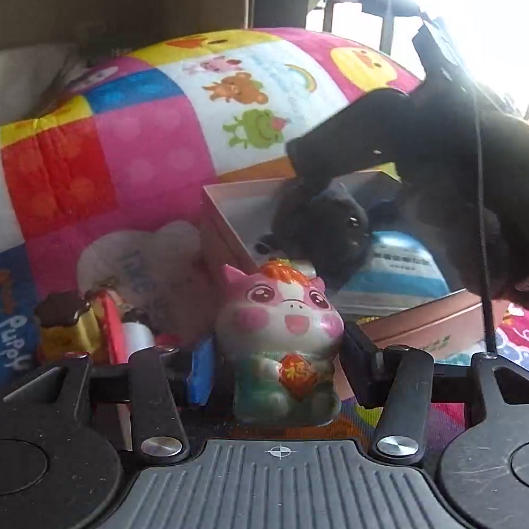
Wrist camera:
| depth at the pink pig figurine | 0.119 meters |
| object width the pink pig figurine | 0.039 meters |
